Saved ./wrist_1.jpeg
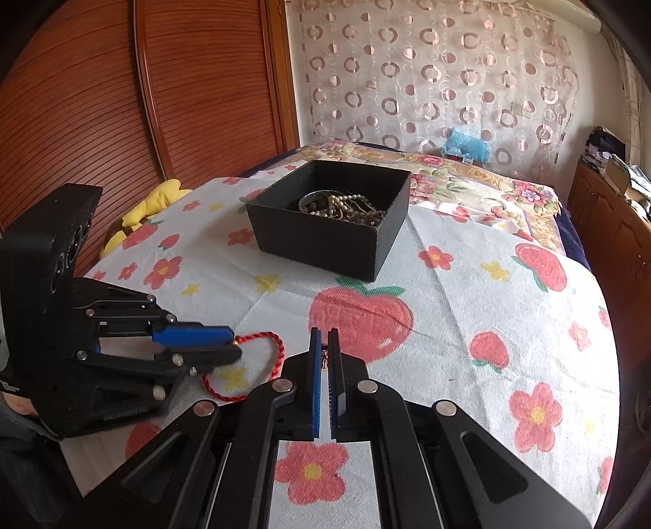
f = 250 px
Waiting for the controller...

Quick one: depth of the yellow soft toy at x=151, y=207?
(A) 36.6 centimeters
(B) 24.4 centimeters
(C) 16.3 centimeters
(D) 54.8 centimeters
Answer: D
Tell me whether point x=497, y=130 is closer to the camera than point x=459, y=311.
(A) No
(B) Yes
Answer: A
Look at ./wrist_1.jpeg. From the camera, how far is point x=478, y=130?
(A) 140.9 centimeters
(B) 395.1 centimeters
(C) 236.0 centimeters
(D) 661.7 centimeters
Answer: A
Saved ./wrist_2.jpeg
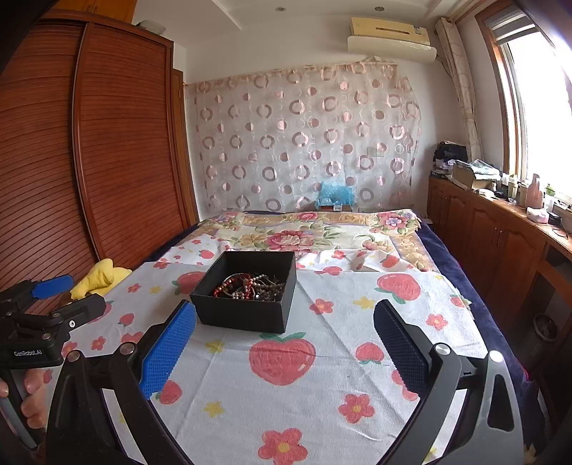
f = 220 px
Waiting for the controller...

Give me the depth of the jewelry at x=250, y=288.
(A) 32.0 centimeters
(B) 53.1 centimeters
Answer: A
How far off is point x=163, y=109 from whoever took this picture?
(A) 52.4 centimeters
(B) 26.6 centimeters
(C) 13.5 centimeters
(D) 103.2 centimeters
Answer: D
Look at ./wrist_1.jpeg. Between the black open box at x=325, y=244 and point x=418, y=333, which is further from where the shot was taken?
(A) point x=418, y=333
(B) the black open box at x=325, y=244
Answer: B
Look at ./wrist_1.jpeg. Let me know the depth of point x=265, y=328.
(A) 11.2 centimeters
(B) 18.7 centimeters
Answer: B
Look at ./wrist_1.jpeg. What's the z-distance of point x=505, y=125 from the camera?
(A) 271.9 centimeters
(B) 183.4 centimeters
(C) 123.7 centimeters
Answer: C
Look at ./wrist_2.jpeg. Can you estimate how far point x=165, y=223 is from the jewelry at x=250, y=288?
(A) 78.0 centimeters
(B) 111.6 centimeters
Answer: B
